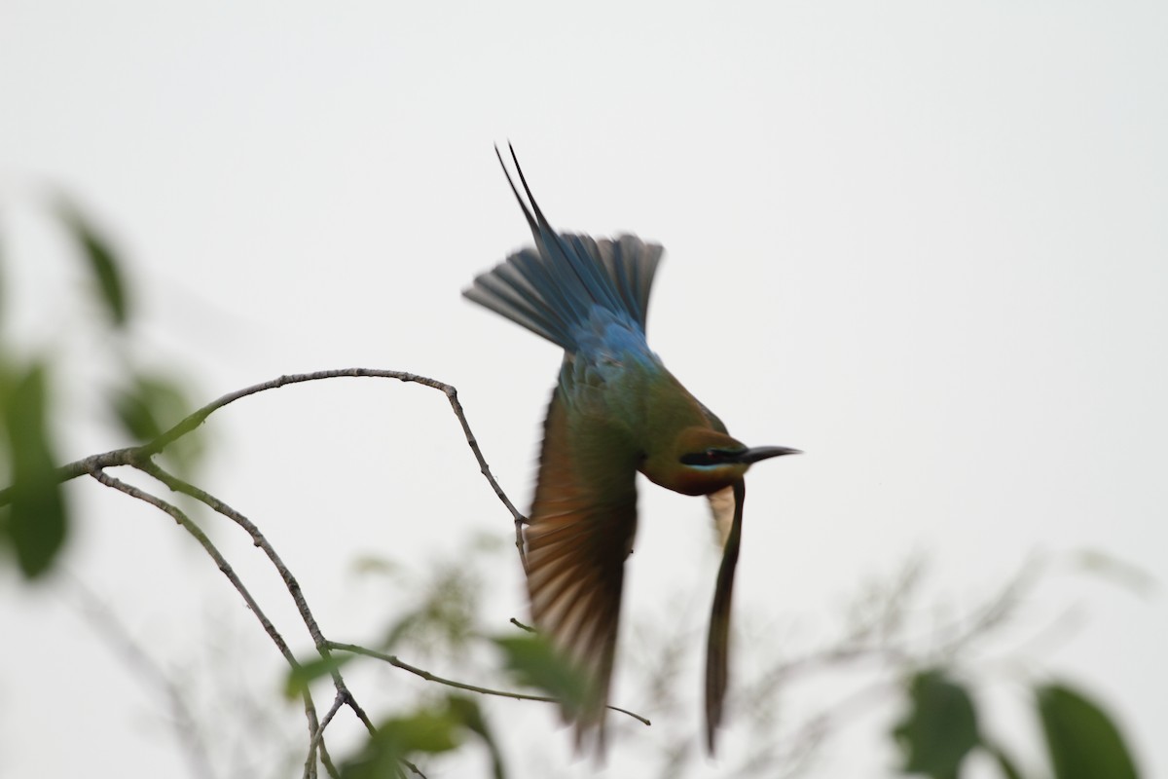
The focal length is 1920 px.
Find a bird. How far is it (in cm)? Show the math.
Pixel: (607, 447)
Edges: (509, 144), (711, 751)
Span in pixels = √((711 - 509)² + (751 - 144)²) = 640 px
Real span ≈ 23.0 cm
Depth = focal length × real span / span in pixels = 1920 × 23.0 / 640 = 69.0 cm
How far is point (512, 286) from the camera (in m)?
0.763
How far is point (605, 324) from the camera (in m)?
0.756
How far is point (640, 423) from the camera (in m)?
0.697
